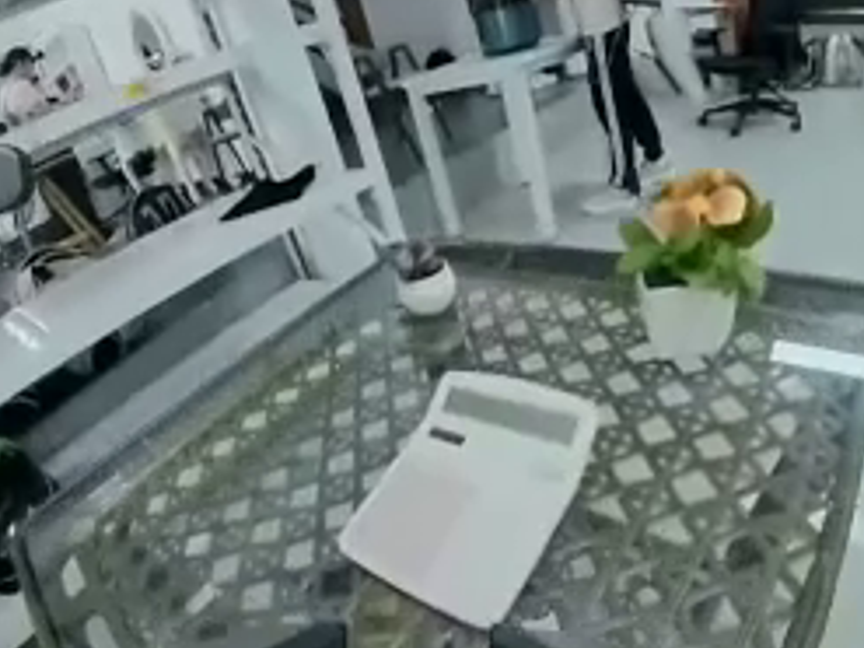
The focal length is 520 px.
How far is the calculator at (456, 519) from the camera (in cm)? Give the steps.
Physical size ≈ 15.5 cm
Opposite edges: (411, 598), (536, 383)
Size in pixels = sqrt((536 - 411)^2 + (598 - 383)^2) = 249 px
Distance = focal length * physical size / size in pixels = 520 * 15.5 / 249 = 32.4 cm
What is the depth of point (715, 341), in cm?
37.1
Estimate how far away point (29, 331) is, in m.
1.10
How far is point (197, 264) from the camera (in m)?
1.15
